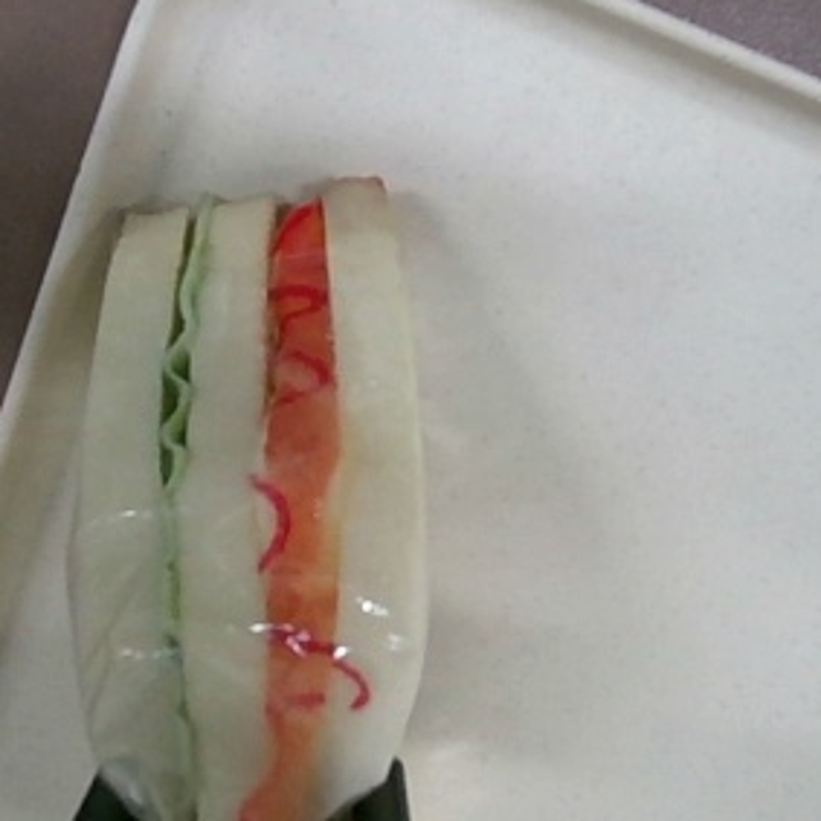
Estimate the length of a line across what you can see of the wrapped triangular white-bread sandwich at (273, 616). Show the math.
Physical span ≈ 4.5 cm
Opposite edges: (71, 616), (427, 616)
Span in pixels = 427 - 71 = 356 px
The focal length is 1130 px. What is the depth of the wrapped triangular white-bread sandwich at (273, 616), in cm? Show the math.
Depth = focal length × physical span / span in pixels = 1130 × 4.5 / 356 = 14.3 cm
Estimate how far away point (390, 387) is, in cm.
15.4
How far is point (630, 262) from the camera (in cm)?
20.3
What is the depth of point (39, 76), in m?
0.201
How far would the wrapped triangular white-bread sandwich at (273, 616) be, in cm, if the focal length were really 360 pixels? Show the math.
Depth = focal length × physical span / span in pixels = 360 × 4.5 / 356 = 4.6 cm
